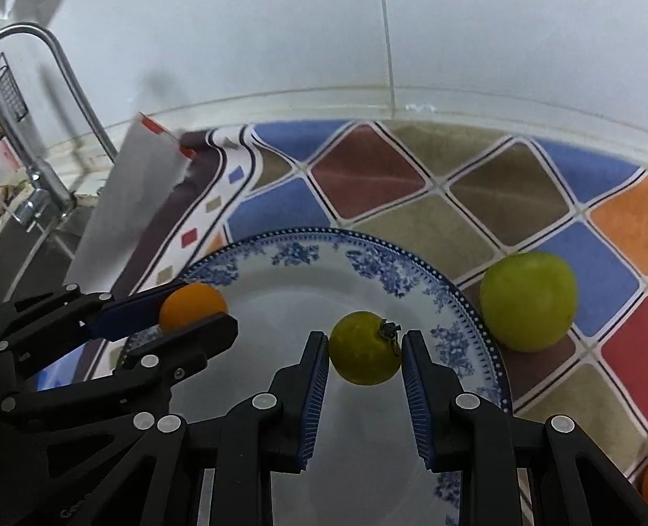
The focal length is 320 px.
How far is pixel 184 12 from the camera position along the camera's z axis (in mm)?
194

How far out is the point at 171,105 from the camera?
28.6cm

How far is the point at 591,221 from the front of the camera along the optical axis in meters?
0.169

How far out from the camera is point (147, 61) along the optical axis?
24.4cm

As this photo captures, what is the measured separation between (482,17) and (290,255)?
7.67 inches

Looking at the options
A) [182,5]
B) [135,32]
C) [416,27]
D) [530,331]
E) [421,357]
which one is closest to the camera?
[421,357]

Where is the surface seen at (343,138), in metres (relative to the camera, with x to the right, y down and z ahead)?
(0.013, -0.089, 0.220)

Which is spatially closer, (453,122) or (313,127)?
(453,122)

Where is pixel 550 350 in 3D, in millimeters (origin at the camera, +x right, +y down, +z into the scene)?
(115, 47, 133)

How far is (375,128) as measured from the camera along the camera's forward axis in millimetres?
209

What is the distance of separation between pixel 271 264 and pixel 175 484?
152 mm

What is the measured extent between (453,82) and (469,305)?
0.500 ft

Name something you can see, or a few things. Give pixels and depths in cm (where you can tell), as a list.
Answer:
- tap [8, 121]
- colourful diamond-pattern cloth [623, 270]: 14.3 cm
- larger green fruit [527, 300]: 11.6 cm
- small yellow-green tomato [364, 347]: 11.3 cm

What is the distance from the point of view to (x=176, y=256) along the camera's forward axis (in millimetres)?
236

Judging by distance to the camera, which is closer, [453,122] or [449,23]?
[449,23]

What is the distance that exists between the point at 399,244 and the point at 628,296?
15.7cm

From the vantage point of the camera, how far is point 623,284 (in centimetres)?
13.8

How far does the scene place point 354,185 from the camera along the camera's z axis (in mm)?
236
